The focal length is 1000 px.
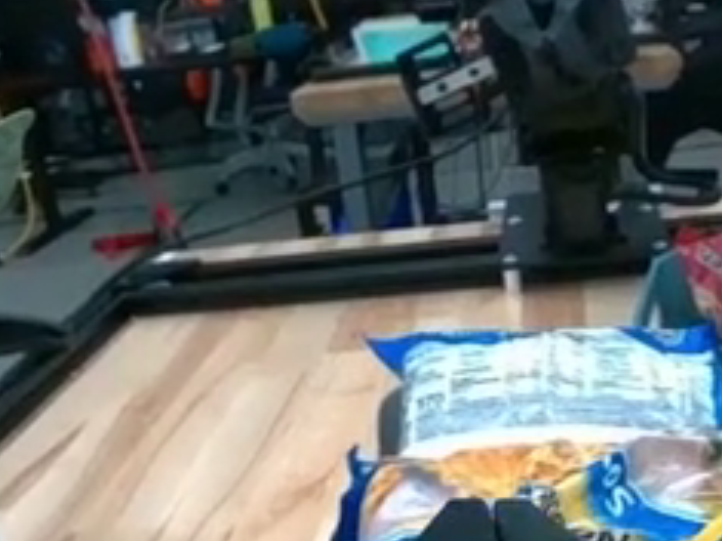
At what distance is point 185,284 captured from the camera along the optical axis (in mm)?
838

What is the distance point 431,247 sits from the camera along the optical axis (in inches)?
32.39

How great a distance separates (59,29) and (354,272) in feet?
14.369

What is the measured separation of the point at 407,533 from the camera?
244mm

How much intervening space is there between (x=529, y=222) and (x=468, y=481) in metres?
0.553

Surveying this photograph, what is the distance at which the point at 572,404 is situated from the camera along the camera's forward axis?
34.0 cm

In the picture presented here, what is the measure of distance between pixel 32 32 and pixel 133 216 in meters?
0.956

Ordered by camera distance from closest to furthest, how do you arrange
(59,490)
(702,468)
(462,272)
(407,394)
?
(702,468)
(407,394)
(59,490)
(462,272)

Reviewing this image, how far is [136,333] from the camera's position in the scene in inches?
30.79

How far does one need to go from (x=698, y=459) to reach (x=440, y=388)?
123 millimetres

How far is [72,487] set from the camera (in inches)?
21.35

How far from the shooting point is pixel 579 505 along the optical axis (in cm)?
24.0

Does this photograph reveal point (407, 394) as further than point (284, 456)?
No

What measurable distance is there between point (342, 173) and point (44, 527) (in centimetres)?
181.9

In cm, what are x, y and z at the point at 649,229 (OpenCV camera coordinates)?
(21.5, -3.0, 74.0)

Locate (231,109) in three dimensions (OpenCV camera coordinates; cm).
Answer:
(-61.9, -76.7, 494.3)

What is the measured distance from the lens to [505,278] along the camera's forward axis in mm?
746

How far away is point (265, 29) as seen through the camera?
4.637 m

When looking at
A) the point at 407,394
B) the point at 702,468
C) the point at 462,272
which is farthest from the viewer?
the point at 462,272

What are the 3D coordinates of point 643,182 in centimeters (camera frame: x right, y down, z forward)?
(21.1, -6.4, 74.5)

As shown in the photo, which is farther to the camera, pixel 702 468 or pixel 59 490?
pixel 59 490

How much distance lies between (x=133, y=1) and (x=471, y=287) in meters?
4.325
